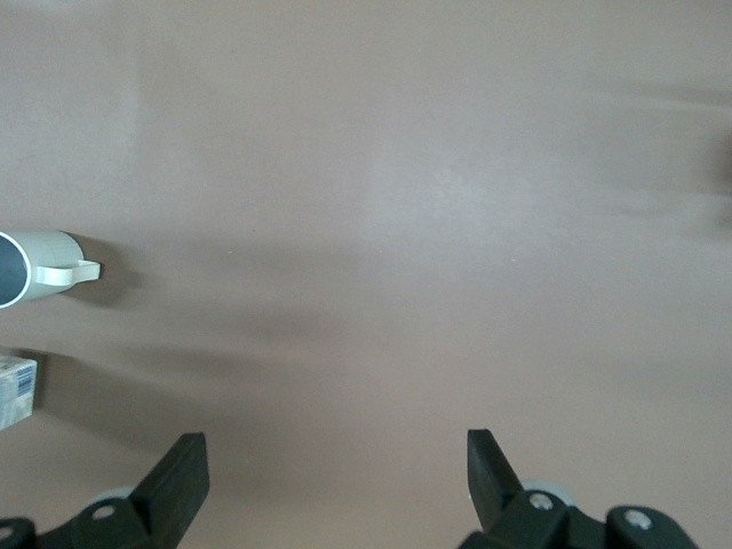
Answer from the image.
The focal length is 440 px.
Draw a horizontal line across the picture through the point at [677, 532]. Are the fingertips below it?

no

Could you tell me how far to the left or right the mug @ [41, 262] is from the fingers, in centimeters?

32.9 centimeters to the left

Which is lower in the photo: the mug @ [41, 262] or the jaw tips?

the jaw tips

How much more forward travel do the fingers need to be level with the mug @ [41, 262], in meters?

0.304 meters

